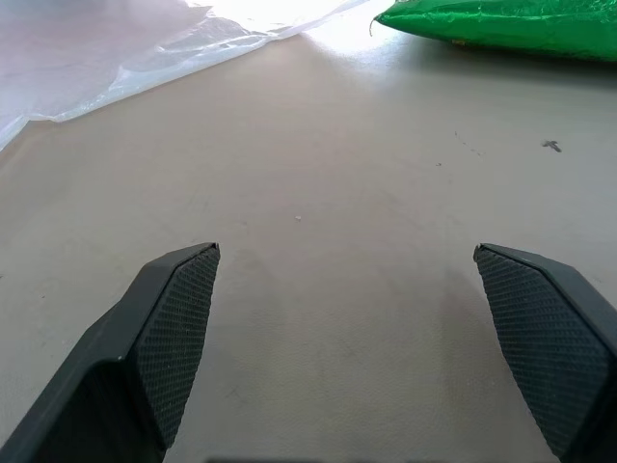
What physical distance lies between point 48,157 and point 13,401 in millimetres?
115

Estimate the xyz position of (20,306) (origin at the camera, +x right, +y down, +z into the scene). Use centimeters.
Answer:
(-8.7, 2.2, 11.3)

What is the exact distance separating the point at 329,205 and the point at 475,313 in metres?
0.060

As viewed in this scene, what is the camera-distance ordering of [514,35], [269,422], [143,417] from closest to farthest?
[143,417] < [269,422] < [514,35]

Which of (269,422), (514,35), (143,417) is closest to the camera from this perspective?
(143,417)

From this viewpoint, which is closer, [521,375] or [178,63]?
[521,375]

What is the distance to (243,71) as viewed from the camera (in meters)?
0.220

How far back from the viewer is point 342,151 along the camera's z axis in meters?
0.160

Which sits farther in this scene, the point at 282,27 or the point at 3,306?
the point at 282,27

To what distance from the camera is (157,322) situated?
0.064 m

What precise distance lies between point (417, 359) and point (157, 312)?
6.5 centimetres

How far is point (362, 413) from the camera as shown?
0.089m

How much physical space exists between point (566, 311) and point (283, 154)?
0.119 metres

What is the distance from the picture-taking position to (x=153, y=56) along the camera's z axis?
0.225 meters

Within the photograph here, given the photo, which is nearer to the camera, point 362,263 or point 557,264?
point 557,264

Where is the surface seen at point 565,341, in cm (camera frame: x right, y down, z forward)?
(4.5, 1.9, 6.6)

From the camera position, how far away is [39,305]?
0.113 m

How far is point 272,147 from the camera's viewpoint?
0.165 metres

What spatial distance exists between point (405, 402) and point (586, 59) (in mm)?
207

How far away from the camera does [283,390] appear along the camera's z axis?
9.3 cm

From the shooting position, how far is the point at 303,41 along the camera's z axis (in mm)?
246

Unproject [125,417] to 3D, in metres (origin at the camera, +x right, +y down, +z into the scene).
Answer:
(-0.029, 0.030, 0.060)
